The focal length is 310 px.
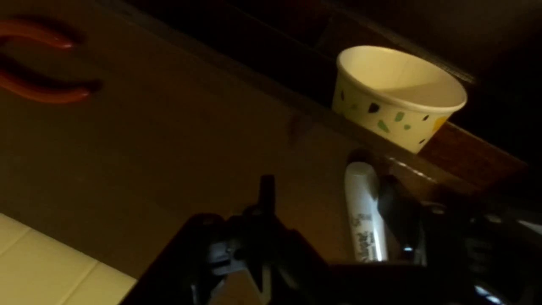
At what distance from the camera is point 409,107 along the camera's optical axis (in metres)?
0.200

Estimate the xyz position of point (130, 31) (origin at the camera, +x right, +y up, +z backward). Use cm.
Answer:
(-8.0, 6.9, -17.4)

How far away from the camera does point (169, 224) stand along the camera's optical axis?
0.269 metres

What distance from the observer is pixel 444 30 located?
1.183 ft

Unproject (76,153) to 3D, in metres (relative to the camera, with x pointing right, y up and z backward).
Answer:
(-0.158, 0.001, -0.249)

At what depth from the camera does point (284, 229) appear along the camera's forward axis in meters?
0.105

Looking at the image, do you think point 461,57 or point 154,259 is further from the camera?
point 461,57

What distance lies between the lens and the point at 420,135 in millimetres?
219

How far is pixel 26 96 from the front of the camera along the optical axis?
211 millimetres

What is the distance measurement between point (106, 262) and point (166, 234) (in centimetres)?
11.7

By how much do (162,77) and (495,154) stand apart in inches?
11.14

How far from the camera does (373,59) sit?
254 mm

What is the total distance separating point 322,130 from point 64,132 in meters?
0.198

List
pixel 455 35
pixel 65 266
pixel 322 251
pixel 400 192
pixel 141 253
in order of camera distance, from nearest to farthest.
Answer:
pixel 400 192 < pixel 322 251 < pixel 141 253 < pixel 65 266 < pixel 455 35

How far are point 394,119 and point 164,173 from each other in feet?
0.555

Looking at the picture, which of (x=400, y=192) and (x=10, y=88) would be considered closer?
(x=400, y=192)

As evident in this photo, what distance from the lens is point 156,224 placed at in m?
0.274
